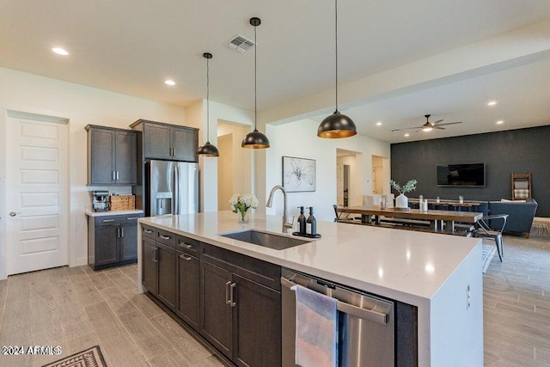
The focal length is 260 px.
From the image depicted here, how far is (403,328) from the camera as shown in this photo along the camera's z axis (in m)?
1.02

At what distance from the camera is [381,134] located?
9.29 meters

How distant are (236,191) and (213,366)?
4.79 meters

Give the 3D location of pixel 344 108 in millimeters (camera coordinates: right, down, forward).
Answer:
(1243, -1343, 4664)

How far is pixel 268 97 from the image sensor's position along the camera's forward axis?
5.00 m

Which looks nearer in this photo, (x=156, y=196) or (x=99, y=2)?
(x=99, y=2)

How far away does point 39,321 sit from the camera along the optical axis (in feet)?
8.26

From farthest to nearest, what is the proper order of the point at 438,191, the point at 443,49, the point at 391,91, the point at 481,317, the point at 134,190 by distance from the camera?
the point at 438,191
the point at 134,190
the point at 391,91
the point at 443,49
the point at 481,317

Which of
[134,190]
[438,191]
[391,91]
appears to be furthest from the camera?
[438,191]

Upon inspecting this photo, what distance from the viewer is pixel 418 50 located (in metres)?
3.21

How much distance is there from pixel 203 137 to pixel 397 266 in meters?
4.45

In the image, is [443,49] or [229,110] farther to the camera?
[229,110]

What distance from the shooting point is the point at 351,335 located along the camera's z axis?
1148mm

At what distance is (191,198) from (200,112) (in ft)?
5.66

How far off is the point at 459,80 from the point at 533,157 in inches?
303

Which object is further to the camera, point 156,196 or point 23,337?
point 156,196

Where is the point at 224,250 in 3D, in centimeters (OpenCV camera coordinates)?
(-37, 49, 190)

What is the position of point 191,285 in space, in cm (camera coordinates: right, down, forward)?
(-73, 89, 226)

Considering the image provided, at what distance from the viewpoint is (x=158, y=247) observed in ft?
9.05

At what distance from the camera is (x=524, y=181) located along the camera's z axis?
8.45 metres

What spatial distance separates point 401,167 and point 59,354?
11.7 meters

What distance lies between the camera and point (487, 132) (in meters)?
9.10

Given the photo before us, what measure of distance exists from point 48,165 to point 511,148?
12436 mm
